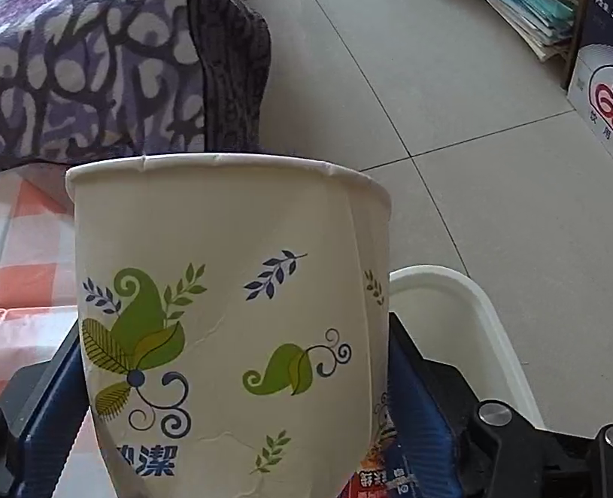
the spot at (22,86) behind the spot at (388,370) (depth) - 27 cm
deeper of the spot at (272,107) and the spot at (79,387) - the spot at (272,107)
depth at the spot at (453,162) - 65 cm
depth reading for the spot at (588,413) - 45 cm
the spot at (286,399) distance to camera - 9 cm
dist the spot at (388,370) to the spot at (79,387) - 7 cm
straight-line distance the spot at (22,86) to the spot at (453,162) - 57 cm
